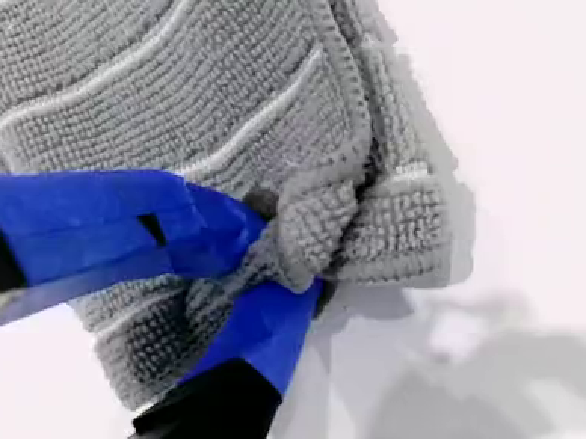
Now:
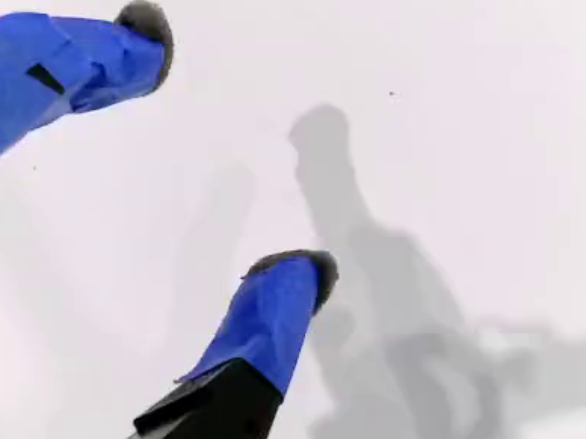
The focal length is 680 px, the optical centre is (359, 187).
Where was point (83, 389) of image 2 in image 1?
out of view
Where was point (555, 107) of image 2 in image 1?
out of view
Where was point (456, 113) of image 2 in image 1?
out of view
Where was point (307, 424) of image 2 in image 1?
out of view
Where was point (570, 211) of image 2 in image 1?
out of view
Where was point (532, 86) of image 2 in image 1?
out of view
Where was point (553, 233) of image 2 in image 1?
out of view
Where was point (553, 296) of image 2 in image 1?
out of view
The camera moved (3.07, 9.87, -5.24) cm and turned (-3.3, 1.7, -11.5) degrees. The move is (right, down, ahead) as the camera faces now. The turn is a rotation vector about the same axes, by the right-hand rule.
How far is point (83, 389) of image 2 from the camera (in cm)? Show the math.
Same point in image 1: out of view, so can't triangulate
Depth ≈ 23.1 cm
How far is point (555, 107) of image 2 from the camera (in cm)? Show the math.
Same point in image 1: out of view, so can't triangulate
Depth ≈ 16.4 cm
